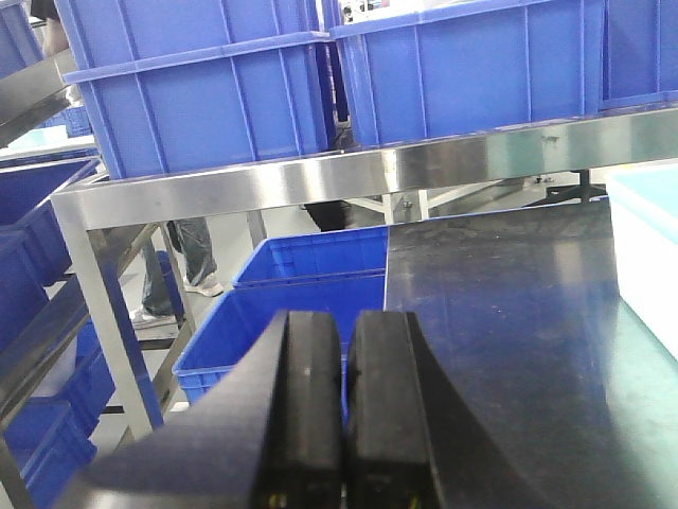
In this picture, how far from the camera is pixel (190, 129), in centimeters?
72.4 cm

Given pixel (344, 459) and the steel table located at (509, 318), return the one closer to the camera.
Pixel (344, 459)

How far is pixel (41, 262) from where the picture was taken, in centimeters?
111.7 cm

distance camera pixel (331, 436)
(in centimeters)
8.3 cm

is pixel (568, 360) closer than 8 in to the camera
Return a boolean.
False

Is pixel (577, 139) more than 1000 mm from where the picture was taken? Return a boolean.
False

